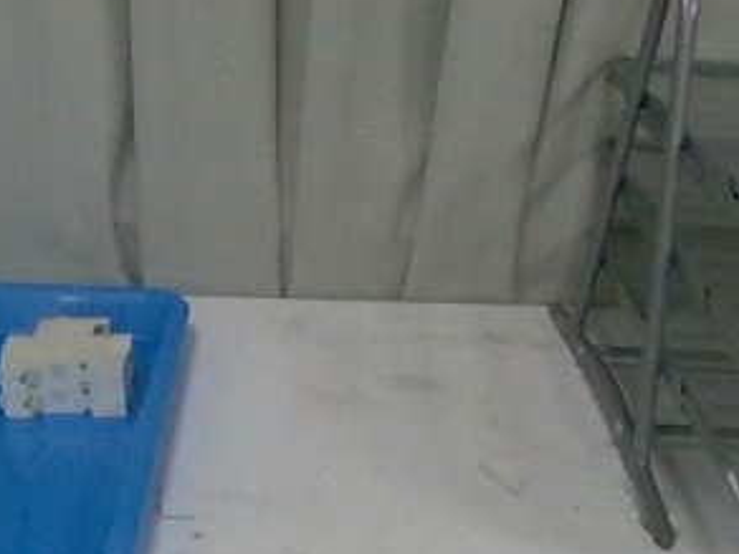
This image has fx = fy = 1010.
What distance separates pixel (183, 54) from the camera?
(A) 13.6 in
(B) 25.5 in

B

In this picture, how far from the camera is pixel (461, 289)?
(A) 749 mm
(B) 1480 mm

A

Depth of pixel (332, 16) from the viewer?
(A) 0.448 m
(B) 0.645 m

B

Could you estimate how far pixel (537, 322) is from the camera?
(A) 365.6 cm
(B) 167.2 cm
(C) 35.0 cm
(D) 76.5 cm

D

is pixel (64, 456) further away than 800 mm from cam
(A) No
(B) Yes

A

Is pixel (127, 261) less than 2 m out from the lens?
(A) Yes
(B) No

A

